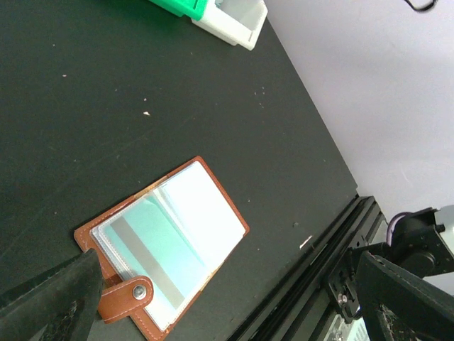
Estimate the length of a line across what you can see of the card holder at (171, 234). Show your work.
Physical size ≈ 10.1 cm
Edges: (135, 194), (202, 288)
Apparent size = √((202 − 135)² + (288 − 194)²) = 115 px
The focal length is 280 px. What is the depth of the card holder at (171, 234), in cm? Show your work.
Depth = focal length × physical size ÷ apparent size = 280 × 10.1 ÷ 115 = 24.6 cm
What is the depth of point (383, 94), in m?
0.641
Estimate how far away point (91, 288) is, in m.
0.089
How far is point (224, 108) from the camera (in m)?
0.396
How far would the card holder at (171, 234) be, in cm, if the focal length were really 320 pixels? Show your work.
Depth = focal length × physical size ÷ apparent size = 320 × 10.1 ÷ 115 = 28.1 cm
